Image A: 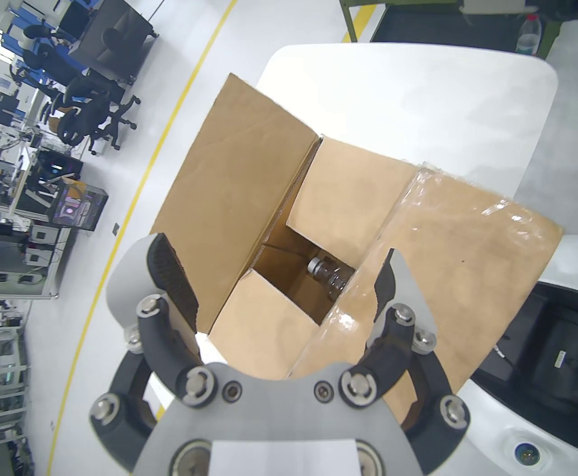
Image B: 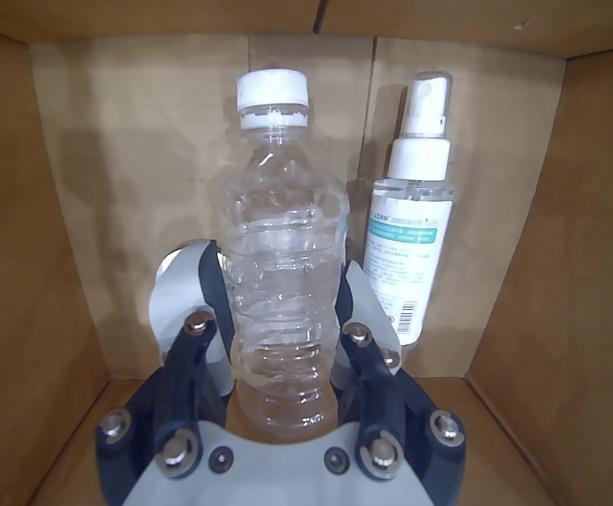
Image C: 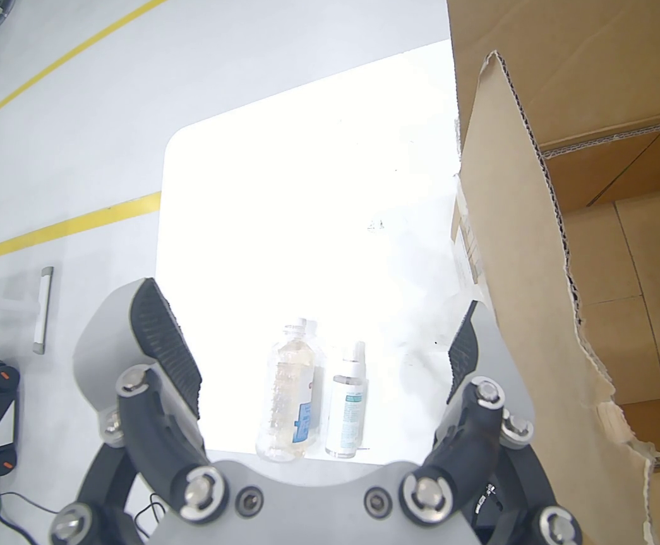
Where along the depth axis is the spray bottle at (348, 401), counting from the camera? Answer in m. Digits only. 0.360
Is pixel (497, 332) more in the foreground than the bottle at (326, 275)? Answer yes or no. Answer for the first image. yes
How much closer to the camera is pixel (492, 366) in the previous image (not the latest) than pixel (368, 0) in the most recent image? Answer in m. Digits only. 0.994
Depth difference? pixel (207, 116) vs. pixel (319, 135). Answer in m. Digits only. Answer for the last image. 0.907
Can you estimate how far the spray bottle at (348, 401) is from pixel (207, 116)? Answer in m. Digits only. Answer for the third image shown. 1.442
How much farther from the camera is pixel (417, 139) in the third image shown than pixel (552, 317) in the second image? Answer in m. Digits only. 0.239
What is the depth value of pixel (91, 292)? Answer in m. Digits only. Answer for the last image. 1.422
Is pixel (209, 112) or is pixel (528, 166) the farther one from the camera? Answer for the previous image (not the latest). pixel (528, 166)
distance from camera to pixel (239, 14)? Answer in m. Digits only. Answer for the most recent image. 1.398
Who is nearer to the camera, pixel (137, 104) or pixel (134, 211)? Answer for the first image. pixel (134, 211)
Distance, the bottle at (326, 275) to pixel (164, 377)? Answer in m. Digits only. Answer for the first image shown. 0.307
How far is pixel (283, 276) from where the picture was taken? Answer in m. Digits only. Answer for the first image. 0.366
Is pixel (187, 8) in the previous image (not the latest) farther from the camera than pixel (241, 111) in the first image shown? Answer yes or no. no
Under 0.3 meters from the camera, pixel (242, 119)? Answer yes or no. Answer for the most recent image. no
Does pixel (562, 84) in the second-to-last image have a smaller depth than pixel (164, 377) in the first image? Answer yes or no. no
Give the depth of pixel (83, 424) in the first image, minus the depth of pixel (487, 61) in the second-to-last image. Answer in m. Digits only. 1.715
